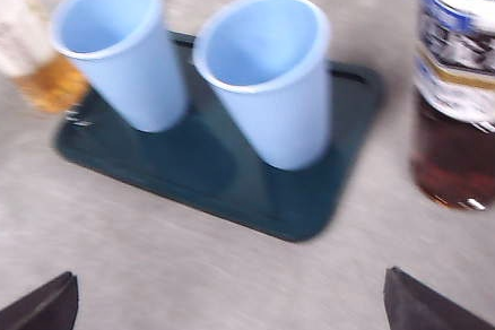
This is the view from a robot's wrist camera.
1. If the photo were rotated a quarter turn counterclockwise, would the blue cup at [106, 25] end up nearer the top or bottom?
bottom
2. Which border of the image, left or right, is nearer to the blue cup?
left
